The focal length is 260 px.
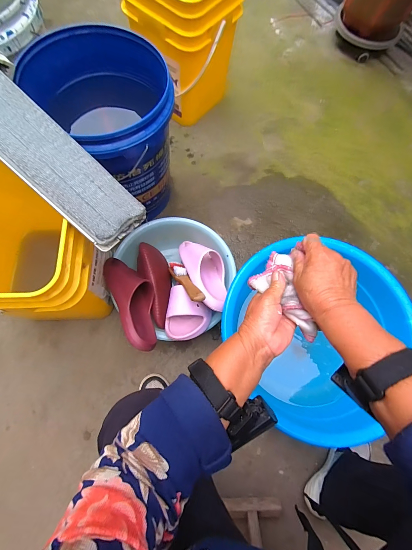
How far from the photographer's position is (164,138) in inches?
23.74

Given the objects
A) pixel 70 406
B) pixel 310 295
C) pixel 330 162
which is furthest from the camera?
pixel 330 162

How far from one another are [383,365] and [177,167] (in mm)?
839

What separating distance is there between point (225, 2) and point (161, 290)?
2.515 ft

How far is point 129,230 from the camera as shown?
18.10 inches

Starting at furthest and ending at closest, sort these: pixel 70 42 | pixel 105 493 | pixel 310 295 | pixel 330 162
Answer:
pixel 330 162 > pixel 70 42 > pixel 310 295 > pixel 105 493

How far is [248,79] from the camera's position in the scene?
1009 millimetres

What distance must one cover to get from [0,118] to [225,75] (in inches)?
29.41

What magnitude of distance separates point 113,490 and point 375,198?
1.04 metres

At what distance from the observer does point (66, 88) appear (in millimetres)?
617

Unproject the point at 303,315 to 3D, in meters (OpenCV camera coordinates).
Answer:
(0.123, 0.051, 0.329)

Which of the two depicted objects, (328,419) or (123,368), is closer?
(328,419)

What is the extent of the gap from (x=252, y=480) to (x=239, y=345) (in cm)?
54.1

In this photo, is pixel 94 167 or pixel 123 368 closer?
pixel 94 167

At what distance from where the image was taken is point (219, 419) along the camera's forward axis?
0.902 feet

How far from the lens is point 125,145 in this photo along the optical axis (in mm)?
514

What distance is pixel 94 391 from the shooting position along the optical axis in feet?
2.26

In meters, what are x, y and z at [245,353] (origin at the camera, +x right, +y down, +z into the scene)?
(0.045, 0.089, 0.299)

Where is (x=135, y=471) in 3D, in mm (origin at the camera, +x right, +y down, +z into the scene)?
(-64, 179, 239)

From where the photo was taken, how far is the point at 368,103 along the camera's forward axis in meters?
1.01

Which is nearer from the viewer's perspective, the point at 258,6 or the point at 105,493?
the point at 105,493

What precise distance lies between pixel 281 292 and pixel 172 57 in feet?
2.57

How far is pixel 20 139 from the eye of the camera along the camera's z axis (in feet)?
1.38
